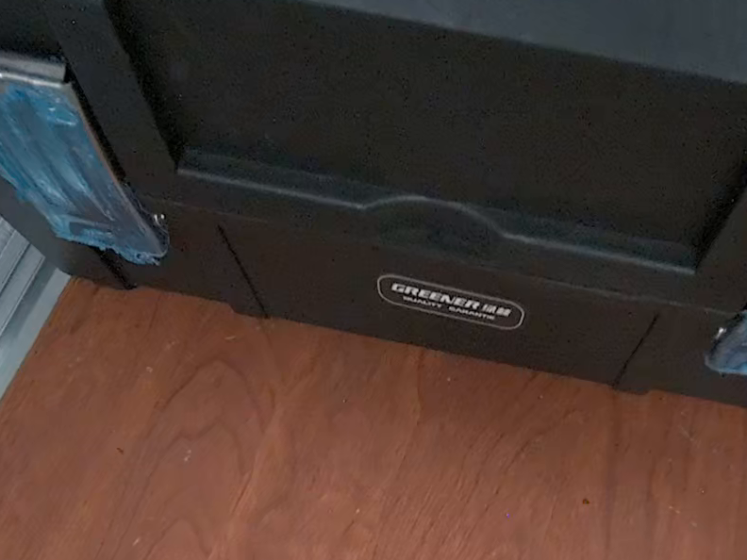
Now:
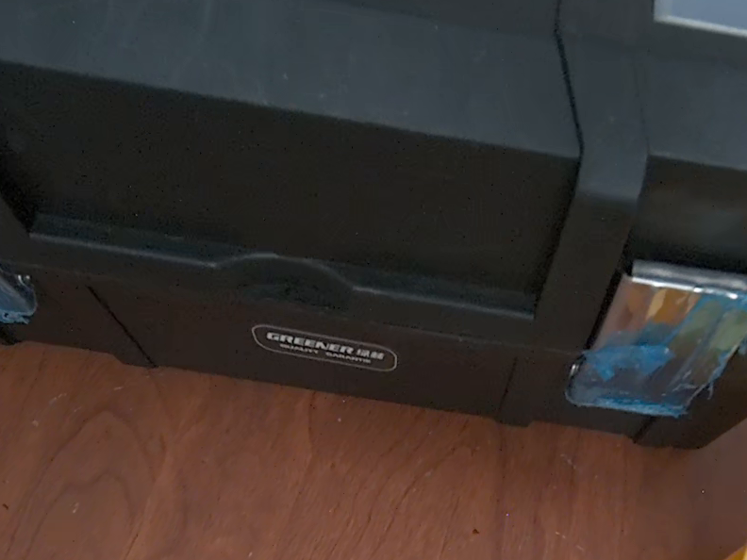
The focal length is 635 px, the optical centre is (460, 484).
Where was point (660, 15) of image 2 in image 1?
out of view
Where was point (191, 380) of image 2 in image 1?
[301, 332]
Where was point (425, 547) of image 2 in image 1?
[534, 514]
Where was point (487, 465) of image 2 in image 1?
[599, 433]
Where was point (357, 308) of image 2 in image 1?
[502, 258]
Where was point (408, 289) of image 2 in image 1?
[561, 239]
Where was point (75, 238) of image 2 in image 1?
[222, 175]
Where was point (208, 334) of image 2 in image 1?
[330, 283]
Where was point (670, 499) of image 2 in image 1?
out of view
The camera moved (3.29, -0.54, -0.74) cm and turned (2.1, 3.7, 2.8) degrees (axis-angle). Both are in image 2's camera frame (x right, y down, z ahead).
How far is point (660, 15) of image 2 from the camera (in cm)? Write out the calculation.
In image 1: out of view, so can't triangulate
Depth by eye ≈ 16.3 cm
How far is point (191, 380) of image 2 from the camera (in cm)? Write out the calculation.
In image 1: (301, 332)
Lens distortion: small, but non-square pixels can throw off triangulation
Depth by eye ≈ 32.2 cm
